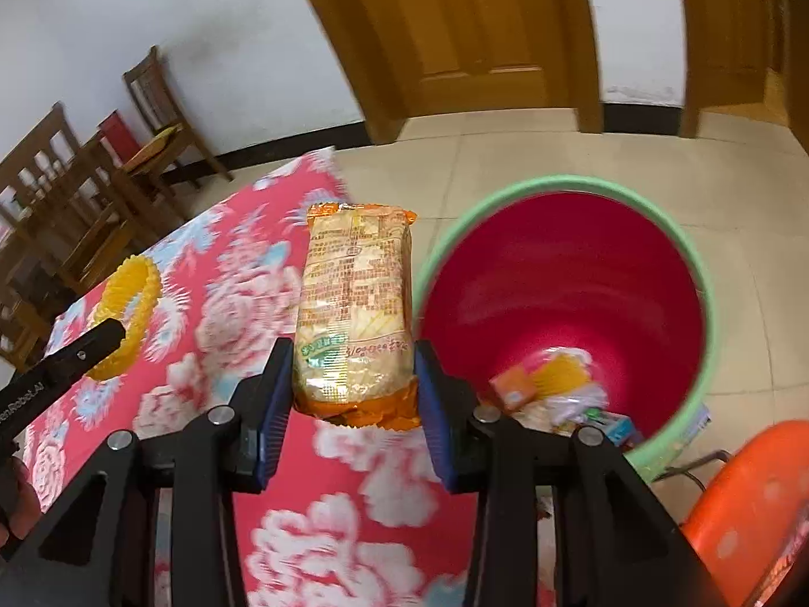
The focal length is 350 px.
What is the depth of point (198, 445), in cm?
6.3
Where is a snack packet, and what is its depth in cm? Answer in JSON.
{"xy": [352, 365], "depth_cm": 10.5}
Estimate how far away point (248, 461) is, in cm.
6.5
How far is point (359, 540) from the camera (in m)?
0.140
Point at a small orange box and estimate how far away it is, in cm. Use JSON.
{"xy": [515, 389], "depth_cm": 36.0}
